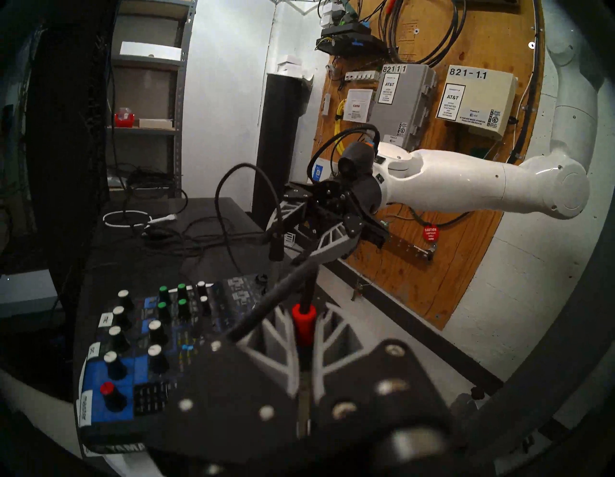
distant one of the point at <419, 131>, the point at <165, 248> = the point at <419, 131>
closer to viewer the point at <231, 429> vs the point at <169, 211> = the point at <231, 429>
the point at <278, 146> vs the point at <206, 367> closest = the point at <206, 367>
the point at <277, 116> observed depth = 161 centimetres
